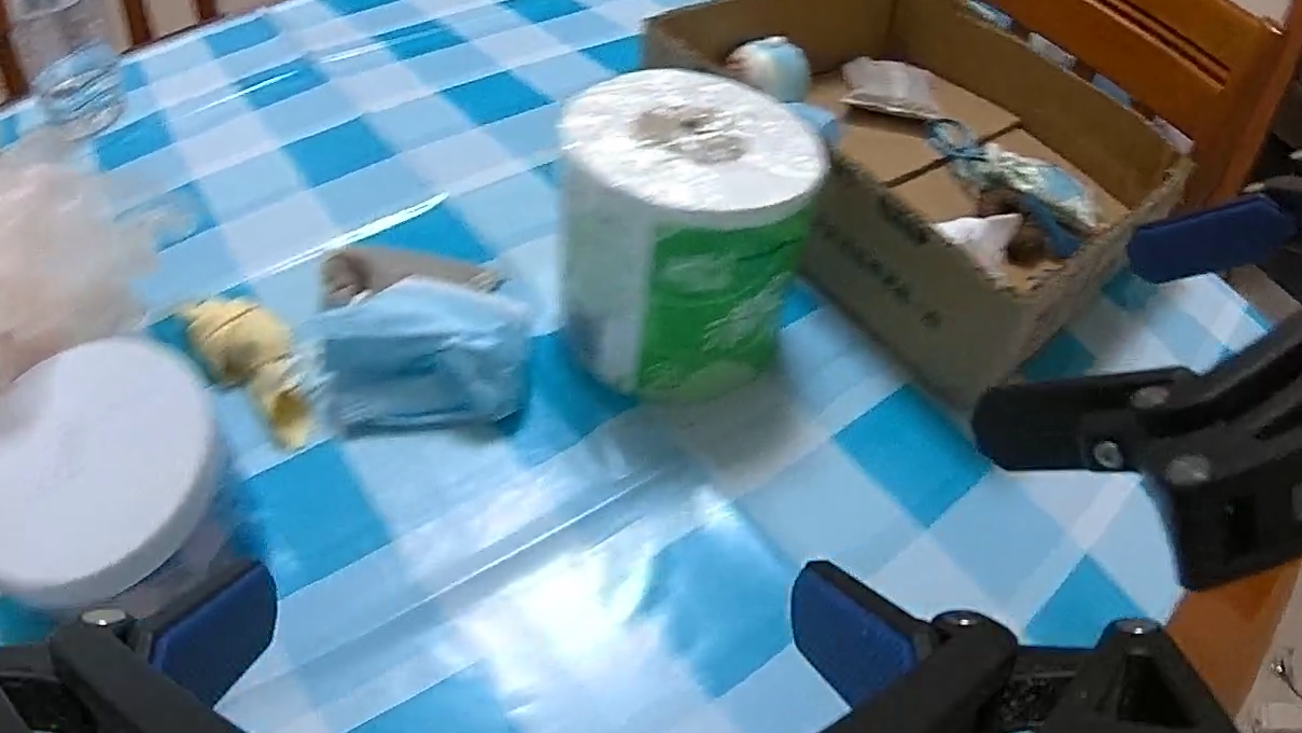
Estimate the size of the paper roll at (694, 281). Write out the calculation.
Real size ≈ 13.2 cm
Opposite edges: (694, 72), (694, 398)
Apparent size = 398 - 72 = 326 px
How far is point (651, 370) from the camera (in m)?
0.307
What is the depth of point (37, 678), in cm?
7.7
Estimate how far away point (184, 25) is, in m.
1.844
